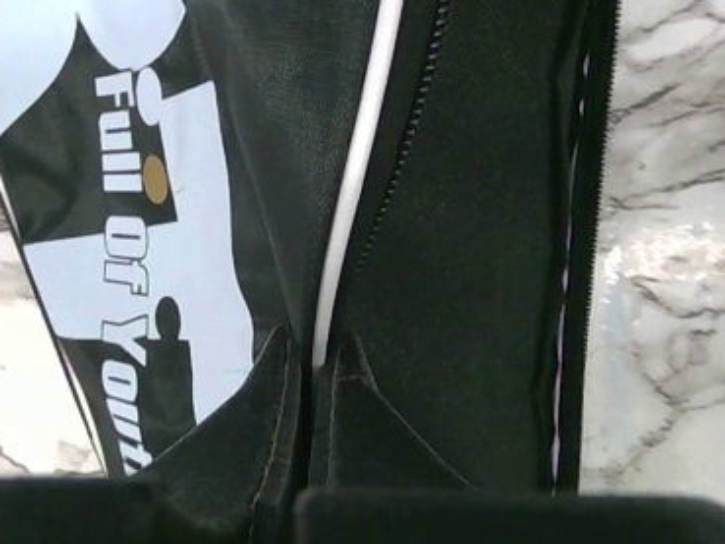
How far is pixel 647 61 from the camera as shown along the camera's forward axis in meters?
0.21

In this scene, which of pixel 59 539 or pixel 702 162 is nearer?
pixel 59 539

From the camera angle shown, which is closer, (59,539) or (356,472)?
(59,539)

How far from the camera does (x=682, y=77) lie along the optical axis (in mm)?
214

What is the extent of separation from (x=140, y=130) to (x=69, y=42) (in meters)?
0.03

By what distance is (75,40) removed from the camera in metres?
0.20

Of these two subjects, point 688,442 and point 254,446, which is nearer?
point 254,446

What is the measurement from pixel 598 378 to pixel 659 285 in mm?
35

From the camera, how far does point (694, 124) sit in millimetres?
218

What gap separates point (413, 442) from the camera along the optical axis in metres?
0.09

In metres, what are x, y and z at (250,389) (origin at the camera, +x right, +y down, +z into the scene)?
(-0.016, 0.017, 0.109)

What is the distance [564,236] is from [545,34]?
0.196 ft

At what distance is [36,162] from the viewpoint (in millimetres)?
217

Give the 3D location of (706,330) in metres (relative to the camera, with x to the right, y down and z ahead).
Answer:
(0.105, 0.018, 0.237)

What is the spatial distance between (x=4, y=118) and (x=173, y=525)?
205 millimetres

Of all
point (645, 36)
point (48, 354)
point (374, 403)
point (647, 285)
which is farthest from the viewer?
point (48, 354)

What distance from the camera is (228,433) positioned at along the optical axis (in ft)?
0.30

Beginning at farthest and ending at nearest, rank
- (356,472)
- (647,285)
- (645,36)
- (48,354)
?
(48,354) > (647,285) > (645,36) > (356,472)

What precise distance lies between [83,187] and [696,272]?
181 mm

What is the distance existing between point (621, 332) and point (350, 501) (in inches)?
8.70

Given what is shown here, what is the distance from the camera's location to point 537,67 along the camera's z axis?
211 millimetres

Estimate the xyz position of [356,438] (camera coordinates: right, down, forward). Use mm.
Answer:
(-1, 20, 91)

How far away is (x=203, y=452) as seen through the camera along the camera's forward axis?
0.09 m
